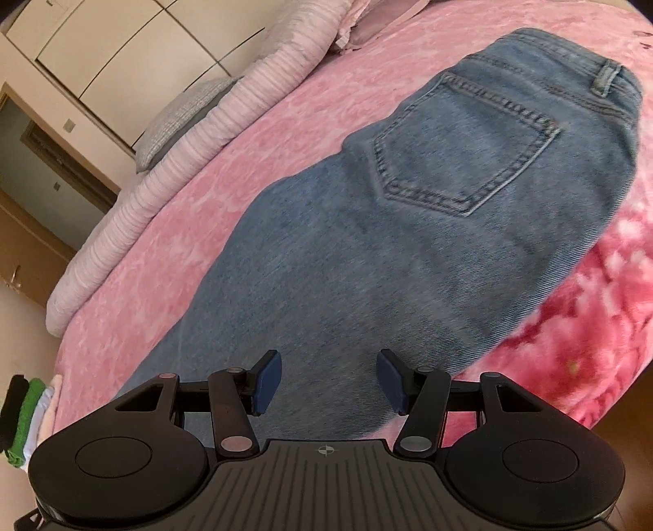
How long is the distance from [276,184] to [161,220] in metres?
0.570

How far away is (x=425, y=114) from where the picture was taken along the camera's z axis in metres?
0.209

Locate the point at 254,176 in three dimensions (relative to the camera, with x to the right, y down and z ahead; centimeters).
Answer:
(-12.1, -18.6, 50.4)

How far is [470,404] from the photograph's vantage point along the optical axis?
84 millimetres

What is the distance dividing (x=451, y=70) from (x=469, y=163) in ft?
0.378

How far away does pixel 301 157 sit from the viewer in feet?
1.427

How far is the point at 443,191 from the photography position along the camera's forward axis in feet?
0.605

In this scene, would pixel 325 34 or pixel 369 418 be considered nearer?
pixel 369 418

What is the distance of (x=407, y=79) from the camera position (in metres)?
0.402

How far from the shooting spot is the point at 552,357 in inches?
4.77

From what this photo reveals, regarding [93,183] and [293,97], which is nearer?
[293,97]

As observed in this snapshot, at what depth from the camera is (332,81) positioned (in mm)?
585

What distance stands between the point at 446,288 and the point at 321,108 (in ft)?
1.629

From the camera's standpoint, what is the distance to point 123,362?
0.429 m

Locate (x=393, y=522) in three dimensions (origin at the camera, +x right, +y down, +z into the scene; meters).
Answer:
(0.011, 0.038, 0.037)

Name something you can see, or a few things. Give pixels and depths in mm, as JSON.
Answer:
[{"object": "grey pillow", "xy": [183, 110], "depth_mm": 743}, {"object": "rolled lilac quilt", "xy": [183, 172], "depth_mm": 730}, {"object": "pink floral blanket", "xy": [285, 122], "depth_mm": 578}]

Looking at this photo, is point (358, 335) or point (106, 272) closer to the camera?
point (358, 335)

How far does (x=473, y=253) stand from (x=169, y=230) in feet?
2.165
